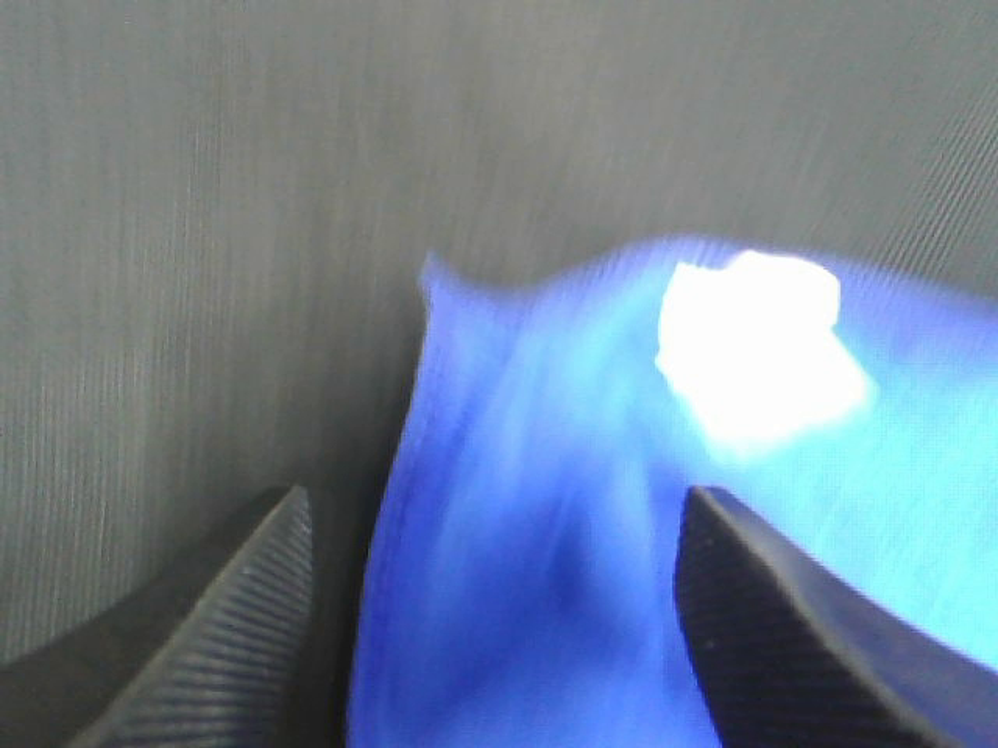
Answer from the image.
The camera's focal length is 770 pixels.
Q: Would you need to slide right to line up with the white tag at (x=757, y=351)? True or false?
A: True.
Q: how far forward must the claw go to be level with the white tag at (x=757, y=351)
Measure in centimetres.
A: Roughly 4.6 cm.
